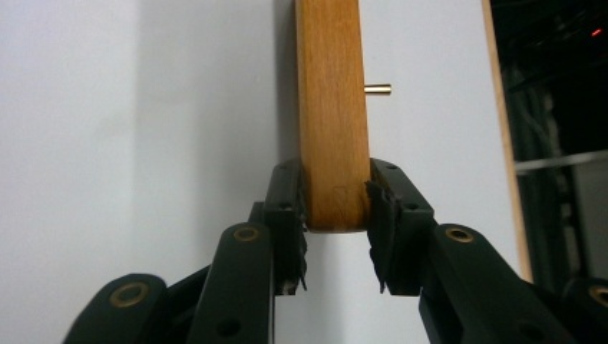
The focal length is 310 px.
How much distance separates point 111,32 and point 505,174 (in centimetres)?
38.4

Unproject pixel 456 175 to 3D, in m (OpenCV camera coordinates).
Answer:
(0.149, 0.004, 0.302)

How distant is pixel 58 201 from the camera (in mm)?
148

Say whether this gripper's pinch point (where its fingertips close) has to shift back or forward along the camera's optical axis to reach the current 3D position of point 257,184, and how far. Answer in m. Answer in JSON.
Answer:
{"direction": "forward", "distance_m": 0.086}

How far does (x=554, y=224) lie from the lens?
5.514 feet

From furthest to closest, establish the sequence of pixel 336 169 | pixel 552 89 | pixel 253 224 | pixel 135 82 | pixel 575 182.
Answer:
pixel 552 89 > pixel 575 182 > pixel 135 82 > pixel 336 169 > pixel 253 224

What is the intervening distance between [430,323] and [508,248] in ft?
1.073

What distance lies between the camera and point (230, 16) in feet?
0.671

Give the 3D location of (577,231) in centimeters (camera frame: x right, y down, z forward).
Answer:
(127.6, 27.9, 144.2)

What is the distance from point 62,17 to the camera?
15.8 centimetres

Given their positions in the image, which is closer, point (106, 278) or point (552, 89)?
point (106, 278)

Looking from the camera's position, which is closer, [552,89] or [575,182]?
[575,182]

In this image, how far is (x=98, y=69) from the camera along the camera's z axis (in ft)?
0.535

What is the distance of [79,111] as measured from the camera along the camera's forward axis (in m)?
0.157

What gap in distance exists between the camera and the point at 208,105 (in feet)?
0.623

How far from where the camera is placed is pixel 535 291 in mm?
63

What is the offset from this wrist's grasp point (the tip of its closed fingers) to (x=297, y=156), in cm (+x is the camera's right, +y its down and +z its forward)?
(-1.3, -1.7, 10.4)

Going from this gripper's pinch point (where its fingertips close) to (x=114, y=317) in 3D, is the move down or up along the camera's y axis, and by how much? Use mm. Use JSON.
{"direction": "down", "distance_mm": 17}

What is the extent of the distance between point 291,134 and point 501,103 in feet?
1.065

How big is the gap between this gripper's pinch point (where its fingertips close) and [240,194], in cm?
9.4

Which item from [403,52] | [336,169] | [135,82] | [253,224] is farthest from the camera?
[403,52]

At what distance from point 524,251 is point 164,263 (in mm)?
407

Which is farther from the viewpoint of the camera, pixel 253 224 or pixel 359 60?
pixel 359 60

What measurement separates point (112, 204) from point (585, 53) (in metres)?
1.864

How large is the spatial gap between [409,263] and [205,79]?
0.163m

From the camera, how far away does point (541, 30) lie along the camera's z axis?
4.760 feet

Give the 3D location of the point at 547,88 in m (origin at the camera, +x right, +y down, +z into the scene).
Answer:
(1.190, -0.408, 1.510)
